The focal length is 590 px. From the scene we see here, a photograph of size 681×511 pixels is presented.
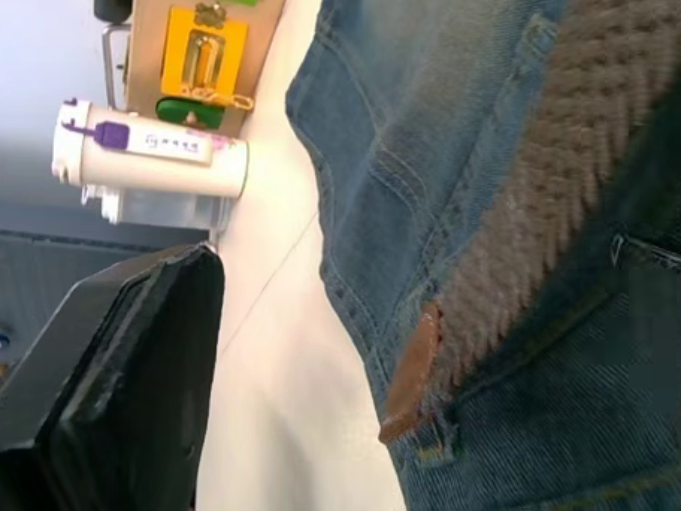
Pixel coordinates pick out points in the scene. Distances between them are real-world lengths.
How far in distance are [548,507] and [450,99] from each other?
0.425 feet

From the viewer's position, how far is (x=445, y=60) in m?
0.205

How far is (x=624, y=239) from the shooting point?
9.0 centimetres

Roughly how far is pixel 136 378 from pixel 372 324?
18.2cm

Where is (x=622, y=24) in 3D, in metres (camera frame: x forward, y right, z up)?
(0.083, 0.042, 0.034)

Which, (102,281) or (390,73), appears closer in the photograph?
(102,281)

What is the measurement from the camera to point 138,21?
563 mm

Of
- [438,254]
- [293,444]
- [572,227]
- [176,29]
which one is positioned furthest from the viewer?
[176,29]

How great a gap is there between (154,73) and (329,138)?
348mm

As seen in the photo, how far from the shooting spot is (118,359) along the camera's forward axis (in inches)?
2.53

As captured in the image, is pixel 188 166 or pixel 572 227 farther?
pixel 188 166

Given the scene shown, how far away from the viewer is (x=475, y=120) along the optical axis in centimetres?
17.8

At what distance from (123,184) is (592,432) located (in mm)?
610

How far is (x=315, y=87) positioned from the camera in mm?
377

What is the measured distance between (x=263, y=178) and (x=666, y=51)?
51.7 centimetres

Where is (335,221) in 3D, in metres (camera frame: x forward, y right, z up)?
(0.316, -0.003, 0.018)

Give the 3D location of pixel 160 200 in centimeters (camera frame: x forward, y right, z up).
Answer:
(70.1, -20.9, 6.4)

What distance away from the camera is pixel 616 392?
0.107 metres

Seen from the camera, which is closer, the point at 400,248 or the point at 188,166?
the point at 400,248

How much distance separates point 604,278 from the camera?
10.0cm

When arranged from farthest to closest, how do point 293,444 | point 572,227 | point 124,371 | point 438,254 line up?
point 293,444 > point 438,254 > point 572,227 > point 124,371

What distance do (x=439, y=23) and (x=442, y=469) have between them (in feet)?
0.522

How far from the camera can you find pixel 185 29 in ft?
1.885
